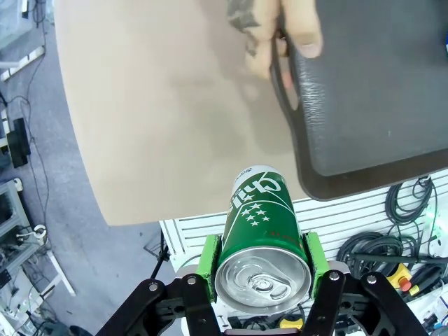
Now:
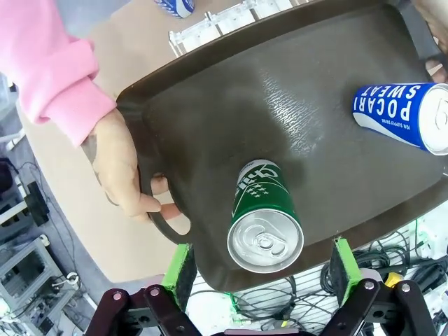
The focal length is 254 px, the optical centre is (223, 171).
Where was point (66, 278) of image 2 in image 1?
[33, 230]
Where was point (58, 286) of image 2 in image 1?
[22, 237]
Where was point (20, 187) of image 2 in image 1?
[5, 122]
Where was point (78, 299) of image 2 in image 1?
[41, 256]
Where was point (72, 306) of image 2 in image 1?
[32, 263]
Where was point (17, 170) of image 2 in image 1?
[7, 103]
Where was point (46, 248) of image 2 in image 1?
[18, 193]
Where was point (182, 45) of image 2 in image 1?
out of view
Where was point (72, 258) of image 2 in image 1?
[43, 209]
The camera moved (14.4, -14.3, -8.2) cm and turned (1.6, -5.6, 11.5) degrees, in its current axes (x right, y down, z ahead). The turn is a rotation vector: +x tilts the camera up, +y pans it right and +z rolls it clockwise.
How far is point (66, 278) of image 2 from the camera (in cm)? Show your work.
Same point in image 1: (33, 230)
Lens distortion: too large to triangulate
Depth ≈ 181.2 cm
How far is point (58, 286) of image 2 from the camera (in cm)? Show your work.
Same point in image 1: (22, 237)
Lens distortion: too large to triangulate
Depth ≈ 174.1 cm
